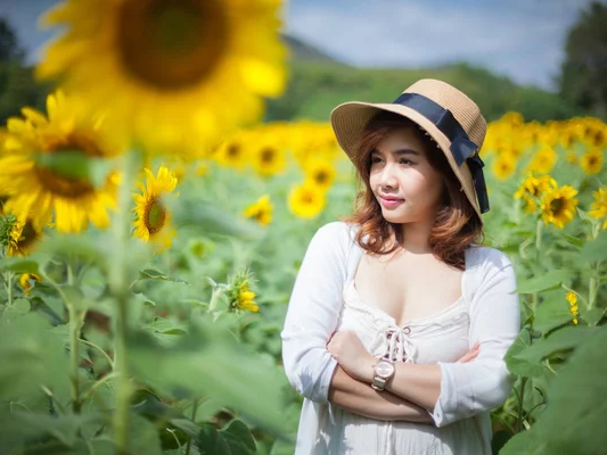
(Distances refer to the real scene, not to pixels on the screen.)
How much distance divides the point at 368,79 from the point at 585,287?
57.1 ft

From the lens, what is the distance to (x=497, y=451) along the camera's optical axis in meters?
1.91

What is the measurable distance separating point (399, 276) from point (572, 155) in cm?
442

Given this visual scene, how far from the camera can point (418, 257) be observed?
190 cm

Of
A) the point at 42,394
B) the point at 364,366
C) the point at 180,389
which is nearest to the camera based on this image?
the point at 180,389

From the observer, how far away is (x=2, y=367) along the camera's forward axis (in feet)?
2.97

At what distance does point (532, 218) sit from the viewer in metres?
3.39

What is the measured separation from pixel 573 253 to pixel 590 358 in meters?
1.37

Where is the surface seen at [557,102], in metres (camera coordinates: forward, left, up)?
(12.54, -5.57, 2.74)

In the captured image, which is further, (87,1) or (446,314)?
(446,314)

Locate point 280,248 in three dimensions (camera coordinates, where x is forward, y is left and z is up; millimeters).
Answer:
(4469, 178, -165)

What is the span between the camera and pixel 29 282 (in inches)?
76.2

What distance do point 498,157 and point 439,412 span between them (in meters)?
4.95

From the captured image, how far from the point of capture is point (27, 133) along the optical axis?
3.61ft

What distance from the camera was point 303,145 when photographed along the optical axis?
25.8 feet

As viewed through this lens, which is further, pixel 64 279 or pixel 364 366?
pixel 64 279

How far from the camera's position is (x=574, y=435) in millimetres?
1001

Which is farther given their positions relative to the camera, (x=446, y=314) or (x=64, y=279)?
(x=64, y=279)

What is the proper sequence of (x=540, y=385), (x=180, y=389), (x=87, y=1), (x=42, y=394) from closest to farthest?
(x=87, y=1) → (x=180, y=389) → (x=42, y=394) → (x=540, y=385)

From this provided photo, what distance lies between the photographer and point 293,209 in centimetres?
492

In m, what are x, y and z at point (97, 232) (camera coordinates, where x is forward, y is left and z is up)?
(1.12, 0.40, -0.01)

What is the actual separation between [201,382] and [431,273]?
115 cm

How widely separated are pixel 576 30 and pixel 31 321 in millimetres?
14220
